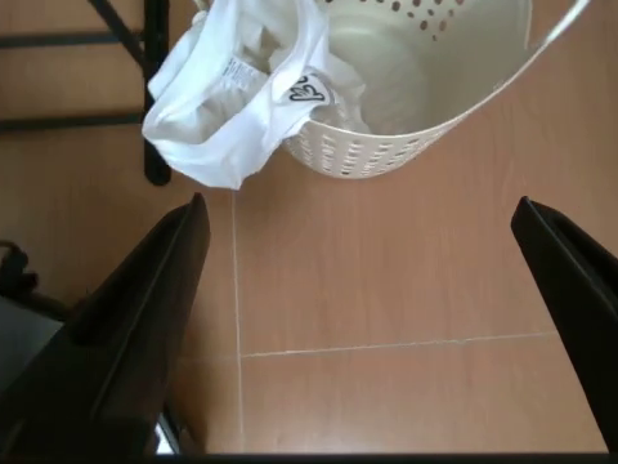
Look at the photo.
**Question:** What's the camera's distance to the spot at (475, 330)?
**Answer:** 72 cm

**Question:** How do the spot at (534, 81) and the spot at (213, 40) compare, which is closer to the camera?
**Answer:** the spot at (213, 40)

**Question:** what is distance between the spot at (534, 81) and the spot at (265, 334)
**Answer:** 70 cm

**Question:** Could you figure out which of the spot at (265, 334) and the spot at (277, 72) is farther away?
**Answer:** the spot at (265, 334)

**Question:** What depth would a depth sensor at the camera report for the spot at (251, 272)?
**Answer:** 74 cm

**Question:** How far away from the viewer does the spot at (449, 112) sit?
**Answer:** 65 cm

